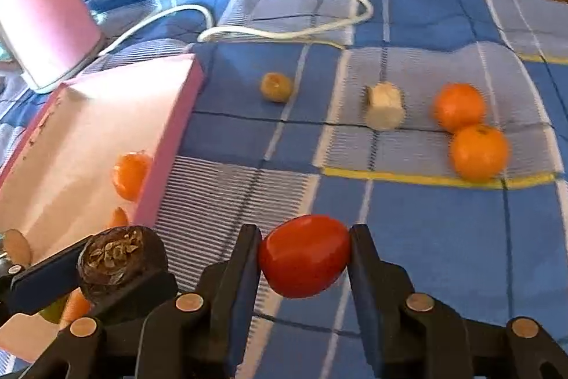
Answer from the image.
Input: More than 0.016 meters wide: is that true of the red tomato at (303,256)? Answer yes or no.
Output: Yes.
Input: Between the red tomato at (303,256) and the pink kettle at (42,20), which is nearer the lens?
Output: The red tomato.
